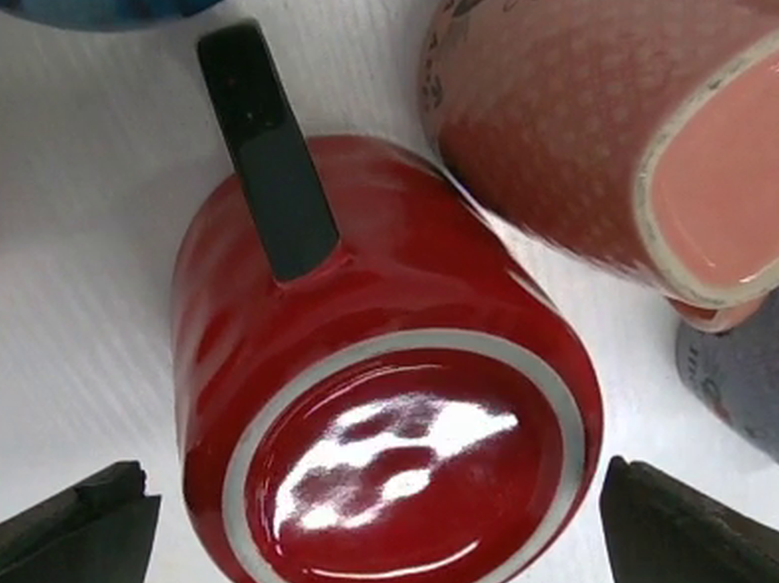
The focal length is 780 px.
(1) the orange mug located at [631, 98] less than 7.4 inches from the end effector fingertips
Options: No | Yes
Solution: Yes
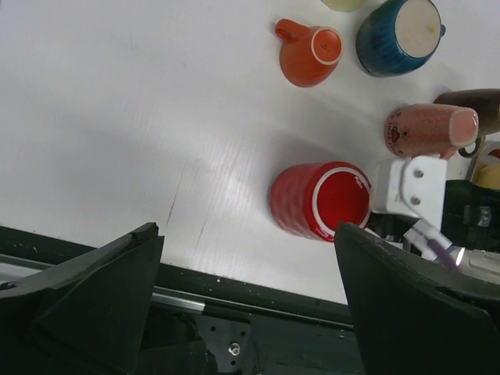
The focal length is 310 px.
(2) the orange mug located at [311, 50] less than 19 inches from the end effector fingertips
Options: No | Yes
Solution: Yes
